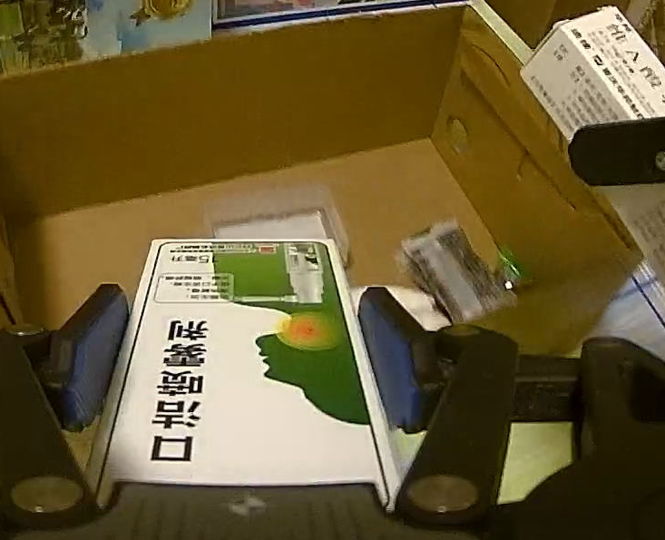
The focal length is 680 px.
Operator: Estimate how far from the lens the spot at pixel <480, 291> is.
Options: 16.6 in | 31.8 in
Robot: 16.6 in
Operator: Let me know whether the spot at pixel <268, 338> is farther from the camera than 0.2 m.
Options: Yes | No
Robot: No
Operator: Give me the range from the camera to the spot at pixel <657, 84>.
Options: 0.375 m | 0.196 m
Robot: 0.196 m
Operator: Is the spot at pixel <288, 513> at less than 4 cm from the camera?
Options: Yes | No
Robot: No
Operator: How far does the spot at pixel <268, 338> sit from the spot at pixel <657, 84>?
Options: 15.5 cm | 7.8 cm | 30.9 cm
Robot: 15.5 cm
